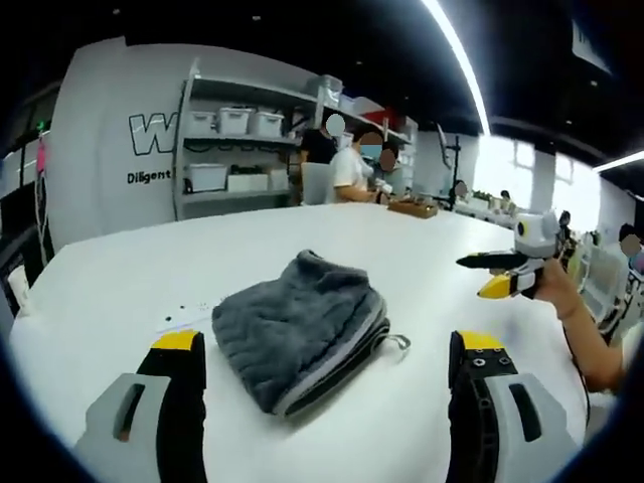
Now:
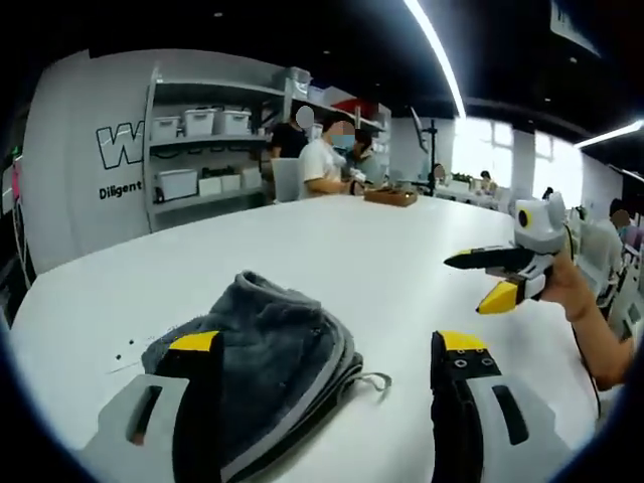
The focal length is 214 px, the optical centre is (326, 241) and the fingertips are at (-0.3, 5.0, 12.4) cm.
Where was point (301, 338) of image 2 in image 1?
[354, 295]
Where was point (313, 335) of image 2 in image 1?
[361, 294]
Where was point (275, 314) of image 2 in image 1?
[333, 279]
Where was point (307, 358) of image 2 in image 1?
[355, 311]
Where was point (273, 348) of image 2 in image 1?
[330, 302]
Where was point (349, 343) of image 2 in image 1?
[384, 306]
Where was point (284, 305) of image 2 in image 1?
[341, 272]
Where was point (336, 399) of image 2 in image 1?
[370, 351]
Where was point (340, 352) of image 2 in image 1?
[378, 310]
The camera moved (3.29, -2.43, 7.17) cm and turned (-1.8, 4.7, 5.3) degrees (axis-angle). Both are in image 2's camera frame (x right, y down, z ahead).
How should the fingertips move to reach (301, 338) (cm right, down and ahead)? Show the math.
Same point in image 1: (354, 295)
Lens distortion: too large to triangulate
Depth by eye ≈ 14.1 cm
Right of the camera ≈ -1.7 cm
Down from the camera ≈ 7.0 cm
From the fingertips = (right, down, depth) − fingertips = (-1.7, 7.0, 14.1) − (-0.3, 5.0, 12.4) = (-1.4, 2.0, 1.7) cm
If I closed now, would that point be between the fingertips? no
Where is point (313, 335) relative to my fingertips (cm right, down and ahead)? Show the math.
Same point in image 1: (361, 294)
Lens distortion: too large to triangulate
Depth by eye ≈ 14.7 cm
Right of the camera ≈ -0.9 cm
Down from the camera ≈ 7.0 cm
From the fingertips = (right, down, depth) − fingertips = (-0.9, 7.0, 14.7) − (-0.3, 5.0, 12.4) = (-0.6, 2.0, 2.3) cm
If I closed now, would that point be between the fingertips? no
